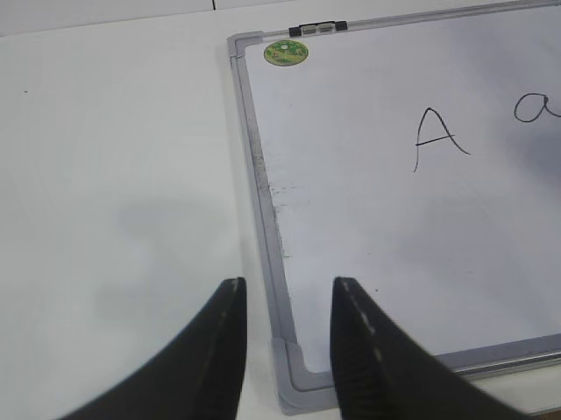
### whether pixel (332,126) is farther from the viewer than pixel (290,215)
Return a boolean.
true

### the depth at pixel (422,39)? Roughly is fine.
54 cm

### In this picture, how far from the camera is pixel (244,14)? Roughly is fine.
60 cm

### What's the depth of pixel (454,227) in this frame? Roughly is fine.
36 cm

